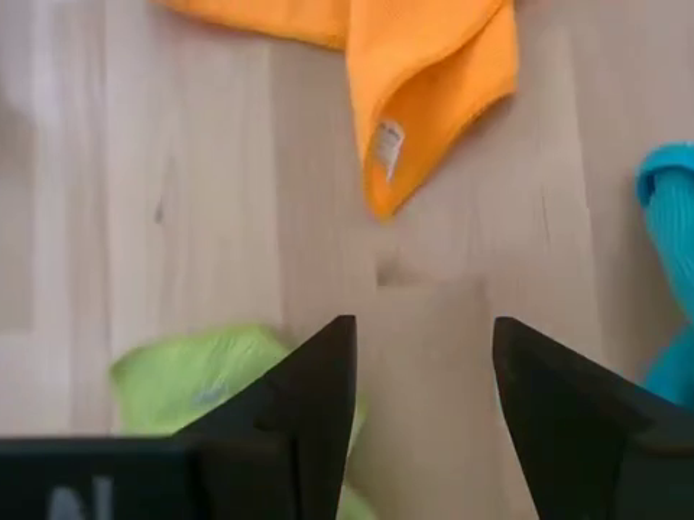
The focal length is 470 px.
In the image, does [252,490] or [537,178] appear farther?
[537,178]

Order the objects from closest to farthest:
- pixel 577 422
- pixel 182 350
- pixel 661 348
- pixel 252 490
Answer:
1. pixel 252 490
2. pixel 577 422
3. pixel 661 348
4. pixel 182 350

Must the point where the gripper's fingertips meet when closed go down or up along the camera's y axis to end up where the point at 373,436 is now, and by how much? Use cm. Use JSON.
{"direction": "down", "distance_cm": 6.0}

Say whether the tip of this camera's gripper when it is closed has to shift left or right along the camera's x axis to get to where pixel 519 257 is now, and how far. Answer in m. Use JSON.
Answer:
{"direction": "right", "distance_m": 0.054}

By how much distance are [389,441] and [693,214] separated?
0.152 metres

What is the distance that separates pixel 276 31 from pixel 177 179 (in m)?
0.090

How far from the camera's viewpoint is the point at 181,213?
24.6cm

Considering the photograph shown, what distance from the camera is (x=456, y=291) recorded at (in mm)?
204

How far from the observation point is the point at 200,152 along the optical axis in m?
0.246

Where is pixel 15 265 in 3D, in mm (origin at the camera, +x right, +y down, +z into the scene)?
(-181, 3, 274)

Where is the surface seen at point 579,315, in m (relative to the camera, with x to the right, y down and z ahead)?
(0.098, 0.024, 0.188)

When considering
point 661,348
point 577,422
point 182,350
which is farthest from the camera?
point 182,350

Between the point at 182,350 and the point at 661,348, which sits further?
the point at 182,350

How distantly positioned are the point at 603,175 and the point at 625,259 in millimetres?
37

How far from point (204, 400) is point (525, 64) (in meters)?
0.210

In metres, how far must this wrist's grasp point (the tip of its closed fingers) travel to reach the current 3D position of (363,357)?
0.110

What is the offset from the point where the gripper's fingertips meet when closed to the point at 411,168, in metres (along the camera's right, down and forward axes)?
(0.008, -0.060, 0.100)

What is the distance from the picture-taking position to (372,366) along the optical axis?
212 millimetres

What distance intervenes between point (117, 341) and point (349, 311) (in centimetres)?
12.4

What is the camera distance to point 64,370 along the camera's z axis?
0.260 meters

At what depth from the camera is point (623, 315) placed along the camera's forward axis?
0.601 ft

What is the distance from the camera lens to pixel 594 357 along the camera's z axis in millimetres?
186

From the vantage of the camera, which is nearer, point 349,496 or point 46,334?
point 349,496

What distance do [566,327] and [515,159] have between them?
76 mm

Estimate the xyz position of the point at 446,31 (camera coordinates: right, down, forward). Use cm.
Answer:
(4.5, -10.5, 20.9)

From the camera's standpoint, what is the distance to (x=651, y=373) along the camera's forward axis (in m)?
0.176

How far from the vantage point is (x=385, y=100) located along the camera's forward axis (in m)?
0.199
